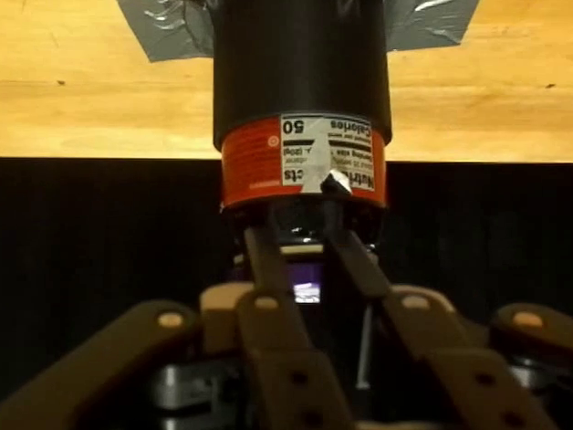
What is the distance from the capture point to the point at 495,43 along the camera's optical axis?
36.9cm

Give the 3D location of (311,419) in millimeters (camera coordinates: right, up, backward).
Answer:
(3, -27, -92)

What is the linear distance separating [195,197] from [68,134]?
15.68 inches

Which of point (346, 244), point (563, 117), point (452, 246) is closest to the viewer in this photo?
point (346, 244)

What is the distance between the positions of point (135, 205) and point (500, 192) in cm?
47.6

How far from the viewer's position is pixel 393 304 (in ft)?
0.45

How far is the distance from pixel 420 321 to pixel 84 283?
0.76m

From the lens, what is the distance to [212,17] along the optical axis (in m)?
0.30

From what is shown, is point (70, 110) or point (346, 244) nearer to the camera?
point (346, 244)

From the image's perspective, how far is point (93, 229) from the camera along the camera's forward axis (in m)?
0.85

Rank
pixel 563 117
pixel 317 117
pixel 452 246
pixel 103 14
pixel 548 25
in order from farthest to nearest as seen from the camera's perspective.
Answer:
pixel 452 246
pixel 563 117
pixel 548 25
pixel 103 14
pixel 317 117

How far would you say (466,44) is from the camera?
36.7 cm

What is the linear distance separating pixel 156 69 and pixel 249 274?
257 mm

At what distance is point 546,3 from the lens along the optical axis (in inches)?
13.01

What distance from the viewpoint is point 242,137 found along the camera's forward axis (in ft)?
0.91

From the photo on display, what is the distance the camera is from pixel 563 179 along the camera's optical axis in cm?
94.2

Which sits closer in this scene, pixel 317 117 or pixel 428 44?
pixel 317 117

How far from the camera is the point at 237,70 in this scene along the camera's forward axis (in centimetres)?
28.3

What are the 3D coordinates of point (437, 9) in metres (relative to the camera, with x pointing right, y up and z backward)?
(0.070, 0.098, -0.328)

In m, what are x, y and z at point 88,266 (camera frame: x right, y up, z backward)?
(-0.254, -0.067, -0.839)

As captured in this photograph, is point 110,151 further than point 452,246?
No

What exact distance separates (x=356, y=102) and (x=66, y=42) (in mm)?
163

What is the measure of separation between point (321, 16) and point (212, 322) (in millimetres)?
182
